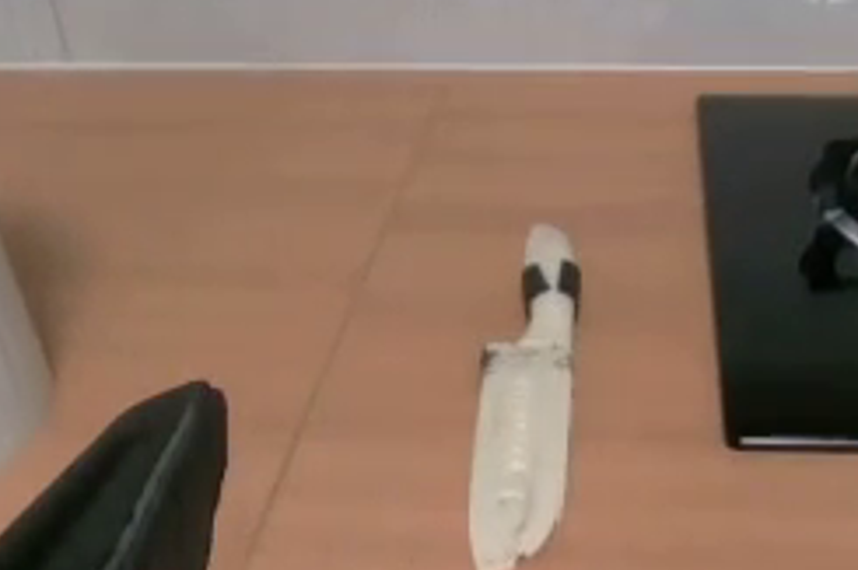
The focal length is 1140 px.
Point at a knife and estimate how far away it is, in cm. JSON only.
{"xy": [527, 414], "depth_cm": 50.0}
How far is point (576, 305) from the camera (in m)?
0.579
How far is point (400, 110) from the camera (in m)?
0.797
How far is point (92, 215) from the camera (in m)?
0.670
